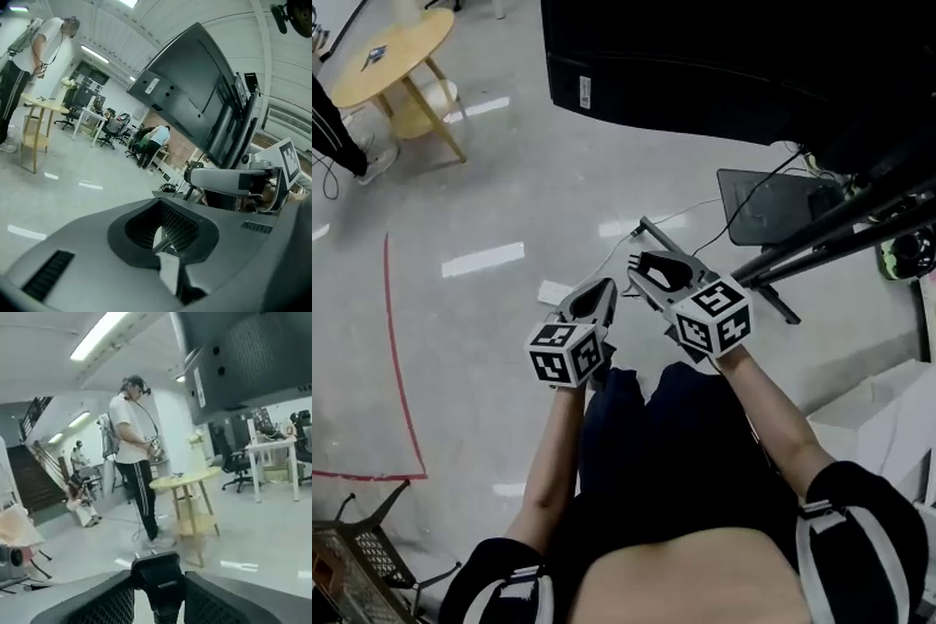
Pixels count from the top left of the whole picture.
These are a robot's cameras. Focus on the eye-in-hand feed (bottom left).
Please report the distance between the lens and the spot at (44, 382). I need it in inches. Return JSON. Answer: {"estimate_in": 113.6}
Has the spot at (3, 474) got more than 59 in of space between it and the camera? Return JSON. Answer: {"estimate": true}
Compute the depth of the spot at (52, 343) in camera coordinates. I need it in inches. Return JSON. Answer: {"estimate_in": 80.3}
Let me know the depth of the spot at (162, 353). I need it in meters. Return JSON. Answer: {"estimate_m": 3.288}
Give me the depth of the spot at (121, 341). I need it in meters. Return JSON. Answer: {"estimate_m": 2.296}
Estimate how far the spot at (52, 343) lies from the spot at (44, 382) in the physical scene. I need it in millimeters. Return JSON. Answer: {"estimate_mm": 1067}
